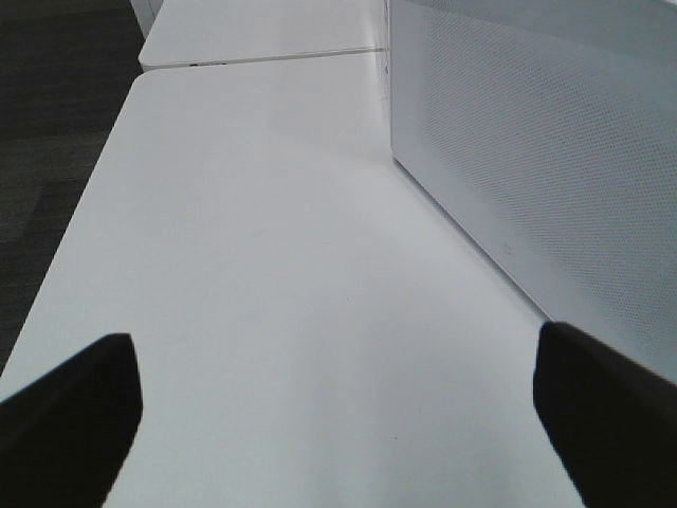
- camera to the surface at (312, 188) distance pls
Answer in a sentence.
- The estimated depth of the surface at (312, 188) from the camera is 53cm.
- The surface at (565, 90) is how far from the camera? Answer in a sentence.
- Seen from the camera, the surface at (565, 90) lies at a depth of 29cm.
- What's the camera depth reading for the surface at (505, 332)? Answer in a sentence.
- From the lens, the surface at (505, 332) is about 40cm away.
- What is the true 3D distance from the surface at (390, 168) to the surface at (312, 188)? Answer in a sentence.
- The distance separating the surface at (390, 168) and the surface at (312, 188) is roughly 8cm.
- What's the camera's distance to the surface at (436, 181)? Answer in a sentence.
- The photo places the surface at (436, 181) at a depth of 48cm.
